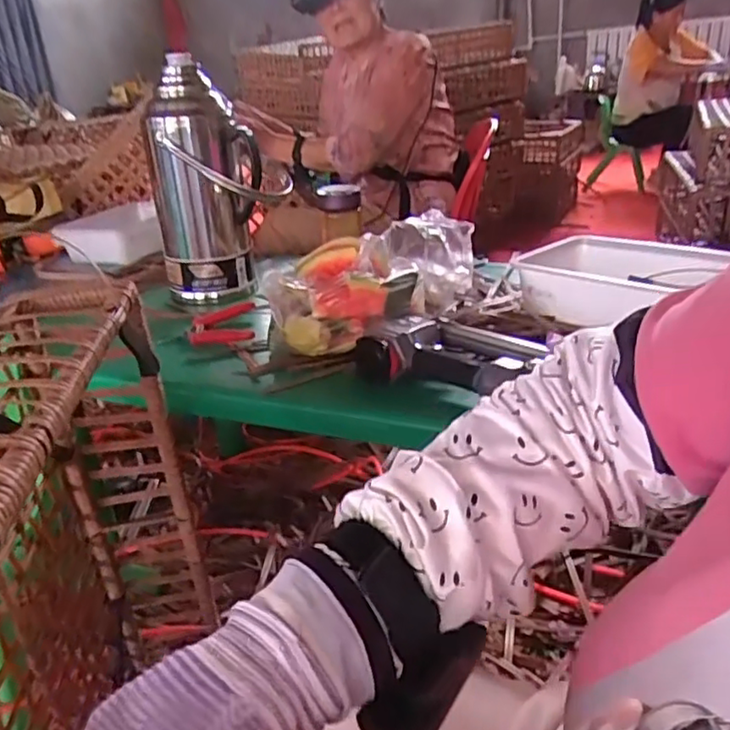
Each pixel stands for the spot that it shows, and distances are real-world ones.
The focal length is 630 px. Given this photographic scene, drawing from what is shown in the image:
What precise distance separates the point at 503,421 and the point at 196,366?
586mm

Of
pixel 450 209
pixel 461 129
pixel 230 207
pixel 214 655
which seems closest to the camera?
pixel 214 655

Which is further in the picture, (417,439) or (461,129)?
(461,129)

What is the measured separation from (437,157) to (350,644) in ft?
5.357

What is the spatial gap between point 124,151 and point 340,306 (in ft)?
4.419

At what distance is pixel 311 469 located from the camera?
57.47 inches

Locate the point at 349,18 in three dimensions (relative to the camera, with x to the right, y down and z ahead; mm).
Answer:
(-40, -890, 1619)

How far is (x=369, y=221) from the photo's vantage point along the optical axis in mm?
1744

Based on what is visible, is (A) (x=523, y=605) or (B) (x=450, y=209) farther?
(B) (x=450, y=209)

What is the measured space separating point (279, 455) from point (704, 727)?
1.368 m

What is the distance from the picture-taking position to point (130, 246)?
1.334m

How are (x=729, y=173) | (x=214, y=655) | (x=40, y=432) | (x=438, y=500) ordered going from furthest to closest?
1. (x=729, y=173)
2. (x=40, y=432)
3. (x=438, y=500)
4. (x=214, y=655)

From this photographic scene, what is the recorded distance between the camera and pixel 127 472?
0.823 metres

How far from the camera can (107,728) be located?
0.225m

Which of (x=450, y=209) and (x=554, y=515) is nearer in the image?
(x=554, y=515)

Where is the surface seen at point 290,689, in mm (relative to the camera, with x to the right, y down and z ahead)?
(-28, 121, 235)

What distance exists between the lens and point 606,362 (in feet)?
0.978

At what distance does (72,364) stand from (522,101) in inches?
101.10

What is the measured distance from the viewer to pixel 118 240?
1.315 m

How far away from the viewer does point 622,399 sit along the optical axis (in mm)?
290

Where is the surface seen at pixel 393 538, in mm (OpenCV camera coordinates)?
(13, 77, 280)

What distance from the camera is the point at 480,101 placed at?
8.291 feet

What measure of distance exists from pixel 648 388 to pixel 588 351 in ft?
0.167
